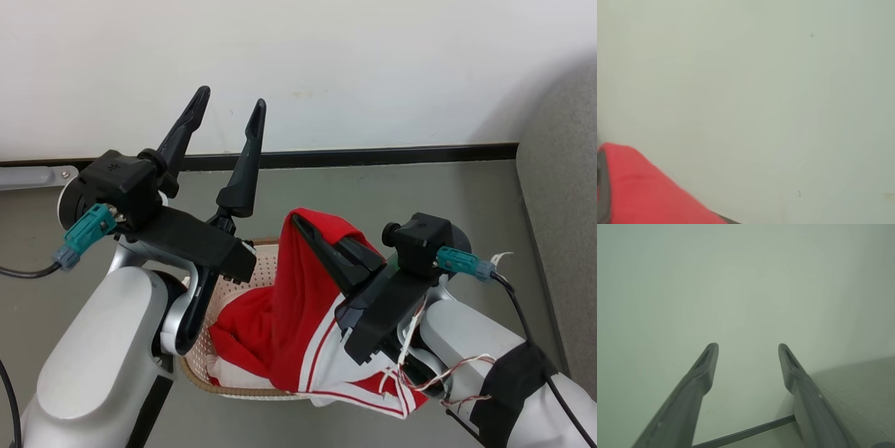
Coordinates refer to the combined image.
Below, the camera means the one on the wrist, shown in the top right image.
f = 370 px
Input: Could you estimate how far point [729, 167] is from the camera? Measure in meters.
Output: 0.699 meters
Input: Please give distance of point [729, 167] from point [758, 58]. Measure in meters.
Output: 0.224 meters
Input: Between point [623, 106] and point [725, 197], how far is it? Measure in meters.
Output: 0.304 meters
Input: I'd like the distance from the camera to point [817, 132]. Measure in meters.
Output: 0.572 meters
